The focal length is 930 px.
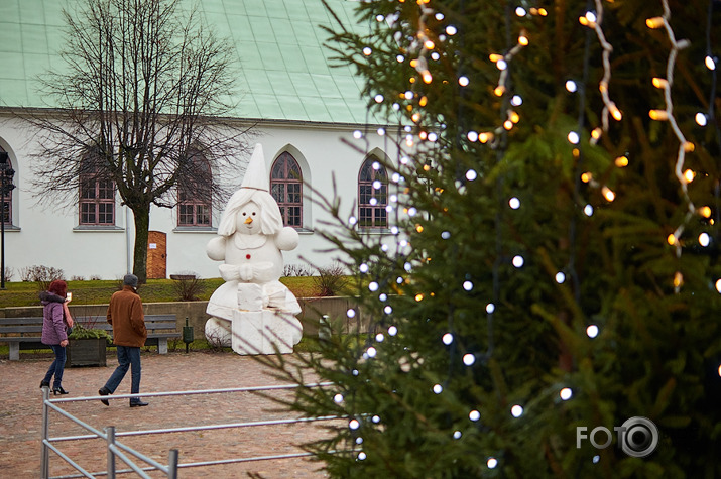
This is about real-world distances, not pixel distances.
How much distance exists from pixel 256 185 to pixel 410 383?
16.6m

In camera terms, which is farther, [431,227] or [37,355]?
[37,355]

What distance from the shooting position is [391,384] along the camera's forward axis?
4062 millimetres

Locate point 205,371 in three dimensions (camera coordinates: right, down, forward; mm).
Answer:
(-2853, 2427, 17109)

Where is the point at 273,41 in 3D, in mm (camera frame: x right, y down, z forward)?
(-3713, -8461, 39875)

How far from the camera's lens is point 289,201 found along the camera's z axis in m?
39.5

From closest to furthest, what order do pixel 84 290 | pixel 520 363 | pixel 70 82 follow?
pixel 520 363, pixel 84 290, pixel 70 82

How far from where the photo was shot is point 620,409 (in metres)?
3.05

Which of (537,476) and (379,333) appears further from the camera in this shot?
(379,333)

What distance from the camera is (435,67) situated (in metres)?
4.04

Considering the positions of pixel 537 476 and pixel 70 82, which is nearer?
pixel 537 476

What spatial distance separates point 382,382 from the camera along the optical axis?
12.9ft

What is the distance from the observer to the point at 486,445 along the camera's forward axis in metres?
3.15

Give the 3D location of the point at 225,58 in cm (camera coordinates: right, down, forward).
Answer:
(-518, -692, 3572)

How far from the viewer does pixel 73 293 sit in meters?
24.5

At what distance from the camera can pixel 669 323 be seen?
2.87m

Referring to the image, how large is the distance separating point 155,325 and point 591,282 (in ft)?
58.5

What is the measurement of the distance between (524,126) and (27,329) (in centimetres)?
1774

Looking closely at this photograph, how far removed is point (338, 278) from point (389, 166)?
69.6 ft

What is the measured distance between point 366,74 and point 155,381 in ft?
40.0

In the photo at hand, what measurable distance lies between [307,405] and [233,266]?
16037mm

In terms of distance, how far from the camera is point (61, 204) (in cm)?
3431

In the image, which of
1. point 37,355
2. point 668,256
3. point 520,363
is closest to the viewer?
point 668,256
